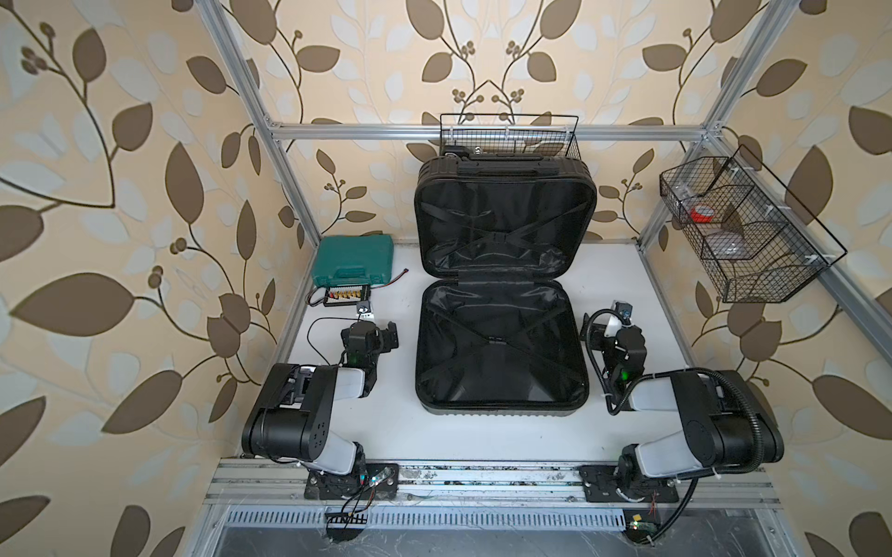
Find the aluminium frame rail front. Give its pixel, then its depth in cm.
(434, 497), 74.3 cm
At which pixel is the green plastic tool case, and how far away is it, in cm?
(340, 260), 113.3 cm
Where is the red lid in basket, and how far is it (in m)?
(704, 214), 0.827 m
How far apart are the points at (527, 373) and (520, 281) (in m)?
0.26
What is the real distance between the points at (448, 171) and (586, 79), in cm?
44.5
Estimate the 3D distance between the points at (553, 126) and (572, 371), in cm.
65.6
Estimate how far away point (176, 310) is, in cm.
65.4
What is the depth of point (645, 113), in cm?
91.6
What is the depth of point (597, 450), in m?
0.81
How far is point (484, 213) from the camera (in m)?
0.93
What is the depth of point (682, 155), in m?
1.01
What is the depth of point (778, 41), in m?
0.76
